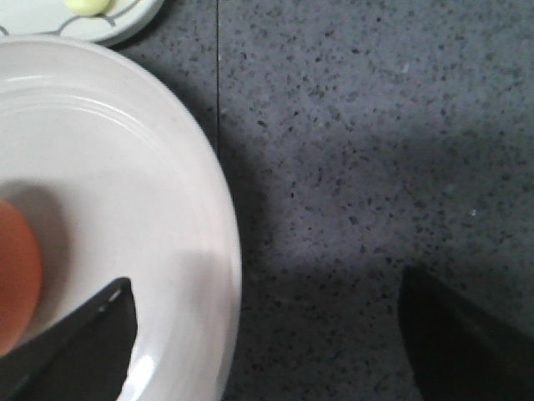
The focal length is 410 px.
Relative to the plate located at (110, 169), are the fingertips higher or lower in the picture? Lower.
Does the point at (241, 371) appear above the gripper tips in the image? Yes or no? No.
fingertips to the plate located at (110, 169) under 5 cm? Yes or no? No.
